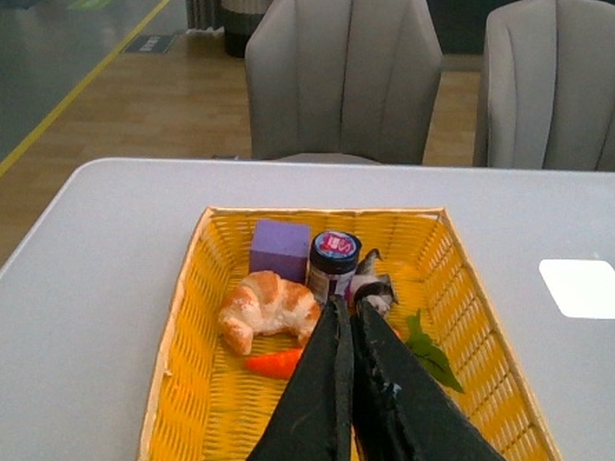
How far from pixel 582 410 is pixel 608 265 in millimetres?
242

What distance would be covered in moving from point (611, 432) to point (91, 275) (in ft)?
1.770

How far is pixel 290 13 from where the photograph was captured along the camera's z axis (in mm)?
1159

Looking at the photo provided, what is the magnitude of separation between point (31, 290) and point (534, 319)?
0.546 metres

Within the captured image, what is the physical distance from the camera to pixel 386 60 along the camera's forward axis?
1184 mm

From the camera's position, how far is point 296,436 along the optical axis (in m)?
0.068

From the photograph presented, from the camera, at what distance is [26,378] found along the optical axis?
50.7 centimetres

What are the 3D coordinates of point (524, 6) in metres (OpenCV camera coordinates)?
(0.447, -0.463, 1.117)

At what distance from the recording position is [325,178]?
2.721 feet

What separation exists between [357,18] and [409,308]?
0.804m

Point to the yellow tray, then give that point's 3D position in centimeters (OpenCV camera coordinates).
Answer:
[177,389], at (-10.1, 12.4, 43.3)

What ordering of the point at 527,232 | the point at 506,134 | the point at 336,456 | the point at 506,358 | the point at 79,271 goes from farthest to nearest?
1. the point at 506,134
2. the point at 527,232
3. the point at 79,271
4. the point at 506,358
5. the point at 336,456

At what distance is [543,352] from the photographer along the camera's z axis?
0.548 m

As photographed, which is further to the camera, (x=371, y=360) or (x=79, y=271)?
(x=79, y=271)

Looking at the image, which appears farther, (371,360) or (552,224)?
(552,224)

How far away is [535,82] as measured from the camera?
1.149 metres

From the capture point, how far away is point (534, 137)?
1199 millimetres

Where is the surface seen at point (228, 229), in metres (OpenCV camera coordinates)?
(-0.089, -0.001, 0.621)
